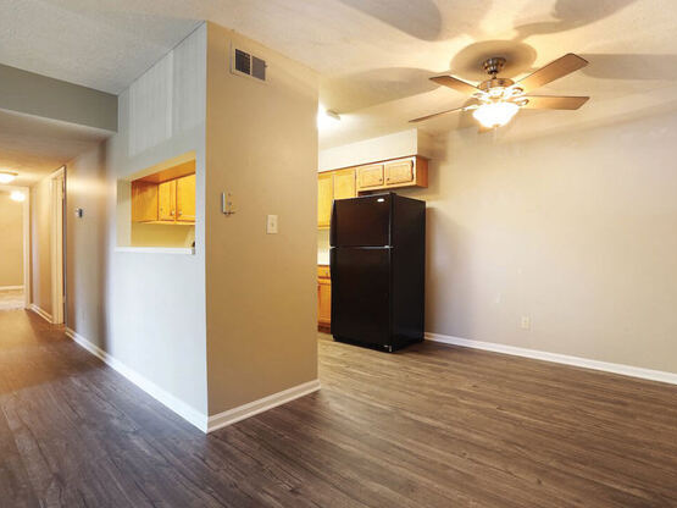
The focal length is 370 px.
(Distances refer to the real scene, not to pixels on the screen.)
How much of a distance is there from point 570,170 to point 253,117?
9.82 ft

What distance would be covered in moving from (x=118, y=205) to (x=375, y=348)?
9.42 feet

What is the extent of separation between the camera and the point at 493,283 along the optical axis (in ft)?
13.3

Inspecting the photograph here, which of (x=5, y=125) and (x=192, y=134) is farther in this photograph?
(x=5, y=125)

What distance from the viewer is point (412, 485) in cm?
175

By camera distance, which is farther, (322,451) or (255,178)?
(255,178)

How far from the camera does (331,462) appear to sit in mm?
1930

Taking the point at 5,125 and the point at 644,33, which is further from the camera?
the point at 5,125

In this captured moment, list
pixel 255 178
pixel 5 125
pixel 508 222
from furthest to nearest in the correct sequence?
pixel 508 222 → pixel 5 125 → pixel 255 178

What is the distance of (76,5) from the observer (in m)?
2.04

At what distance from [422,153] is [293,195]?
7.19 feet

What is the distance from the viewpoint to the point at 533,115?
3.73 m

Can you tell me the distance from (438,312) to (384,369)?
4.43 ft

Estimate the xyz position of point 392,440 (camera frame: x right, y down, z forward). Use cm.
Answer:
(31, 107, 216)

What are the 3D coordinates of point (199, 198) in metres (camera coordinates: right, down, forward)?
(-0.83, -0.33, 2.22)

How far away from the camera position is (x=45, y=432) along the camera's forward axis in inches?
87.1

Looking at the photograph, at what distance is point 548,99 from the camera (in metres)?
2.56

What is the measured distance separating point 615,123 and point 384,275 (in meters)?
2.49

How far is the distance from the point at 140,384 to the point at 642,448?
333cm

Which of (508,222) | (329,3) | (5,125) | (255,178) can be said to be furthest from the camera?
(508,222)

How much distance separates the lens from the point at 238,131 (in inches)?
92.8

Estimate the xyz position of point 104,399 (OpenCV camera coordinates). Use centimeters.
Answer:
(-168, 104, 267)

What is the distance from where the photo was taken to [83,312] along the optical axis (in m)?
4.14
